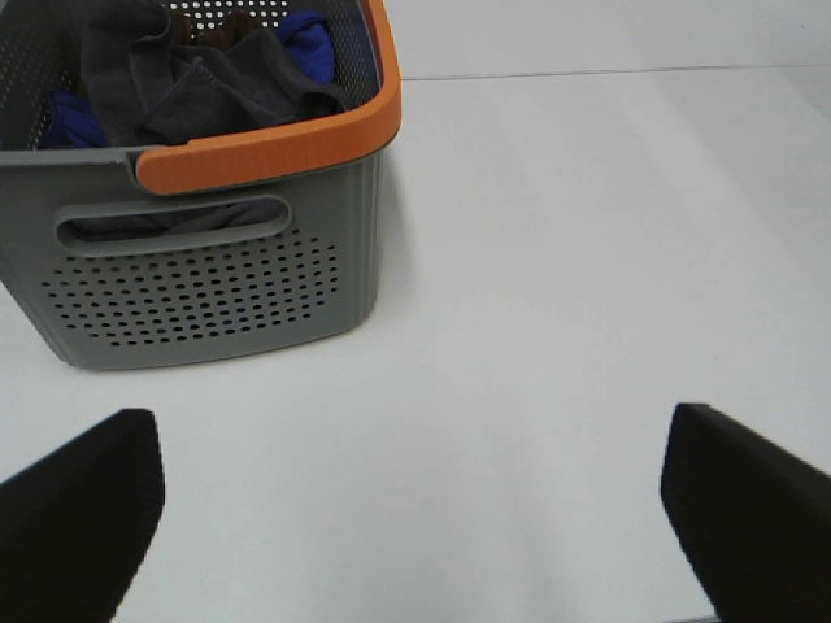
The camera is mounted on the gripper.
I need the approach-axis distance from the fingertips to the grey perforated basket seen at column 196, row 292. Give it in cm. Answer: 26.5 centimetres
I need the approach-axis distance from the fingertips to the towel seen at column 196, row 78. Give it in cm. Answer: 38.9 centimetres
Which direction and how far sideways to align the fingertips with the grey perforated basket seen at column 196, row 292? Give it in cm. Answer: 12.8 centimetres to the left
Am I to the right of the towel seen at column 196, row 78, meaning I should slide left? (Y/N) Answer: Y
